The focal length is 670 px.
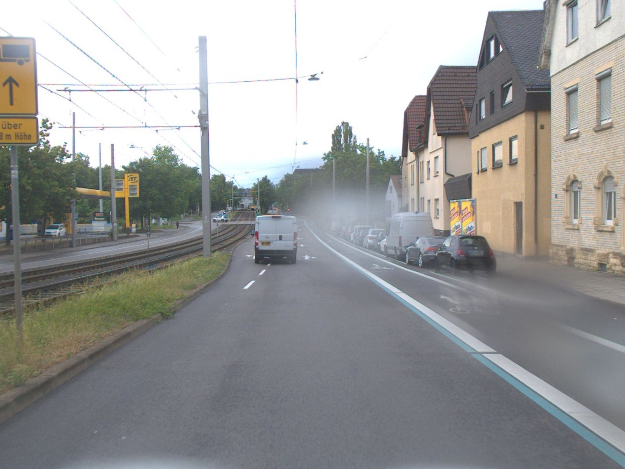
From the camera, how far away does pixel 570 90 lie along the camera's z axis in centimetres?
2587

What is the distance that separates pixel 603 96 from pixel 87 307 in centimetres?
1980

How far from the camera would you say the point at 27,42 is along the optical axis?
7968 millimetres

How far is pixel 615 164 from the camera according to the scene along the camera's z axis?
73.2ft

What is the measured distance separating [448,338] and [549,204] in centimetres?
2351

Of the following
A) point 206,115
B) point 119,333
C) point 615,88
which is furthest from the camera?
point 206,115

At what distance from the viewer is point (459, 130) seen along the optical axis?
50037 mm

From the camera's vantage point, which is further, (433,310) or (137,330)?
(433,310)

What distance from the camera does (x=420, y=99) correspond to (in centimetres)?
6537

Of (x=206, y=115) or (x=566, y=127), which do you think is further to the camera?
(x=206, y=115)

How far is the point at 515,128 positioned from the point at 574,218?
774 centimetres

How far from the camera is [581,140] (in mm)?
24973

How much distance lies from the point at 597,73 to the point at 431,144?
31.2m

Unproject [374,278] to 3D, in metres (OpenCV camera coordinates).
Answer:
(2.10, 1.41, 22.62)

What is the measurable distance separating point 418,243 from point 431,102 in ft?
87.1

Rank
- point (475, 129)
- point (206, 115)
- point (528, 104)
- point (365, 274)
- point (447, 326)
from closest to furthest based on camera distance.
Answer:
point (447, 326) < point (365, 274) < point (206, 115) < point (528, 104) < point (475, 129)

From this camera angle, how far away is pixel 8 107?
26.1 feet

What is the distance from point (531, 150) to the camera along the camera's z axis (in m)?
31.3

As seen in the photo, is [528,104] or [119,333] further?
[528,104]

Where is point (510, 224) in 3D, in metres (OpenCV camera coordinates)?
(10.03, -0.51, 33.92)

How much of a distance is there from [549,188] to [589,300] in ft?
54.1

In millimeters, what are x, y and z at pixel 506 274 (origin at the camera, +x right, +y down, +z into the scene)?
(7082, 1380, 24424)

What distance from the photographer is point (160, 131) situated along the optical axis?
2881cm
